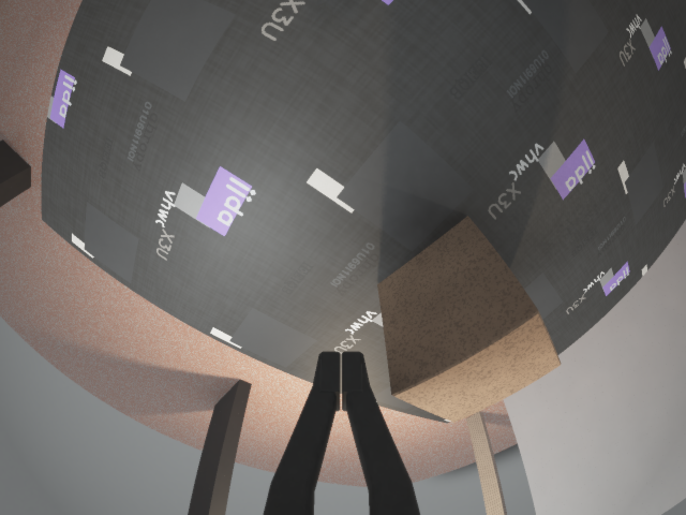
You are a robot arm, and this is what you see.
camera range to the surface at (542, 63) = 10 centimeters
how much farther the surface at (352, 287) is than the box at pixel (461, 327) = 7 centimeters
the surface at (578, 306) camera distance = 20 centimeters
